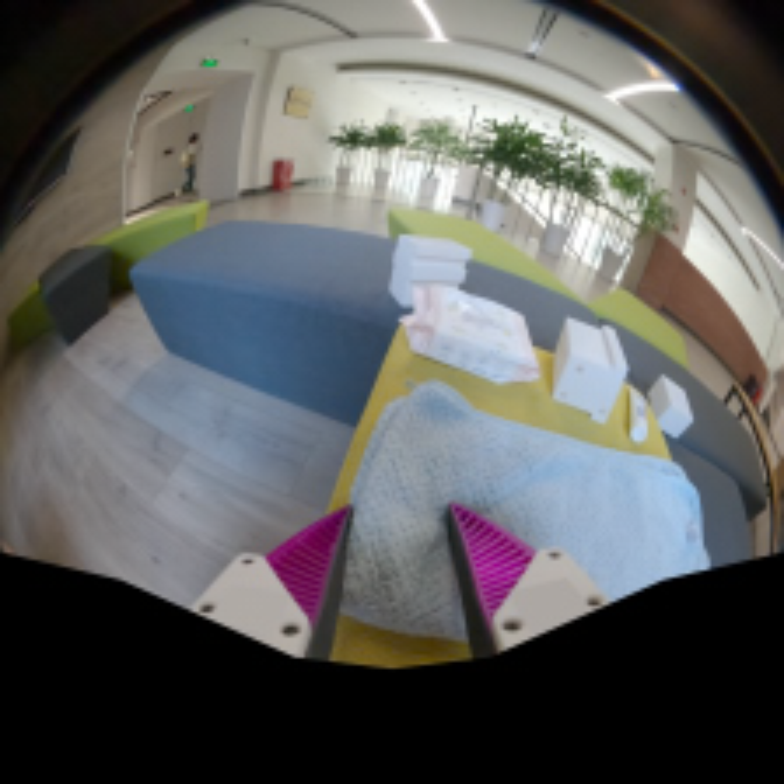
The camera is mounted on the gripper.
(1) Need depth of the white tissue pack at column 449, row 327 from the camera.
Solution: 31.1 cm
